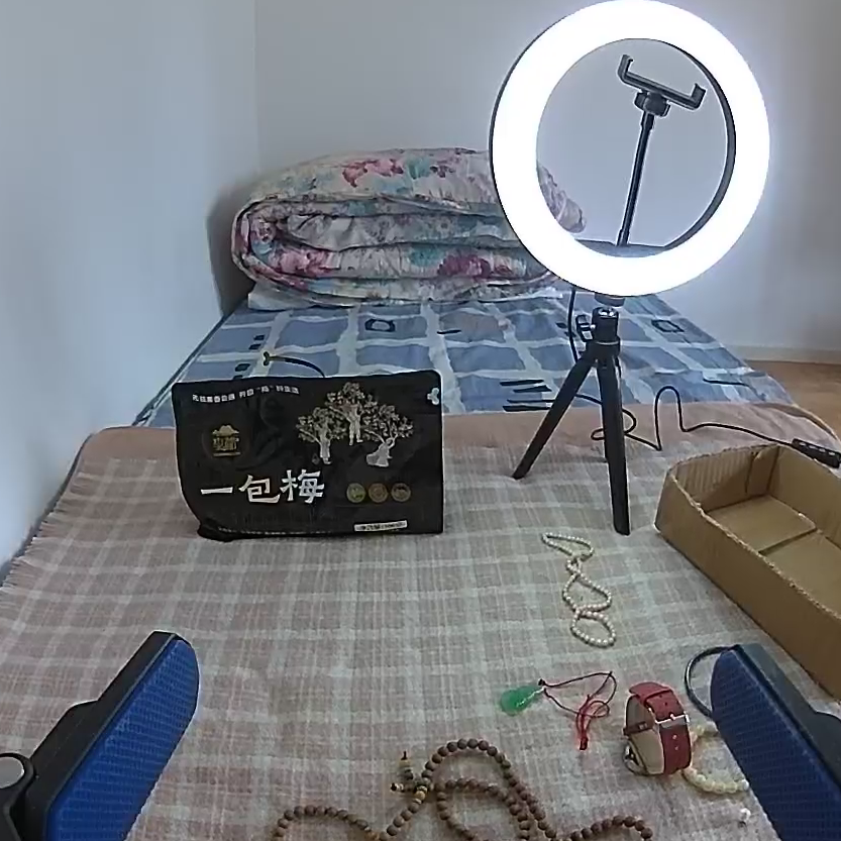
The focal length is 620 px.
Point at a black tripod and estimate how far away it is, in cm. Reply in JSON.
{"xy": [655, 99], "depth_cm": 40.9}
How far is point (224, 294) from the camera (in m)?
1.296
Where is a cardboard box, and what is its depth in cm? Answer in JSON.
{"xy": [840, 577], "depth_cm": 47.5}
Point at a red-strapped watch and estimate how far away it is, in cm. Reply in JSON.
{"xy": [655, 719], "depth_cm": 31.7}
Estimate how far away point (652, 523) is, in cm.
57.5
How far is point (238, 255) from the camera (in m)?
1.184
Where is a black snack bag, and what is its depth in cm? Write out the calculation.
Location: (274, 454)
Edges: (177, 462), (442, 452)
Apparent size = √((442 − 177)² + (462 − 452)²) = 265 px
Actual size ≈ 23.4 cm
Distance = focal length × actual size / apparent size = 620 × 23.4 / 265 = 54.7 cm
